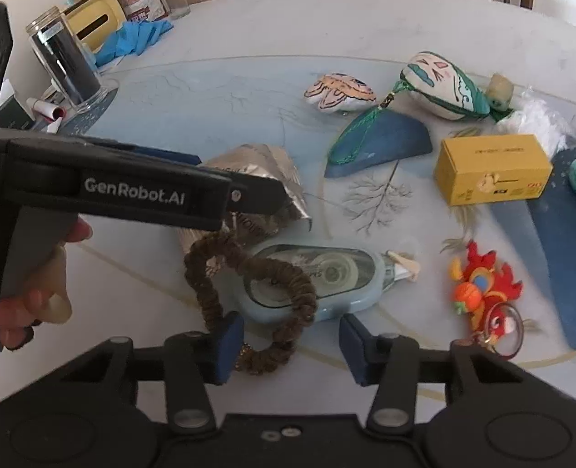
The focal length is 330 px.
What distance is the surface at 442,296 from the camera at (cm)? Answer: Its depth is about 16.6 cm.
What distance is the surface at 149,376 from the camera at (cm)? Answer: Its depth is about 8.3 cm.
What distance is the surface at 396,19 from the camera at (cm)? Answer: Its depth is about 36.9 cm.
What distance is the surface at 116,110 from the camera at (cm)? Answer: Its depth is about 39.4 cm.
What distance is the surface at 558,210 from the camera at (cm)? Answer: Its depth is about 17.3 cm.
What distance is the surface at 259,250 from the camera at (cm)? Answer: Its depth is about 19.1 cm.
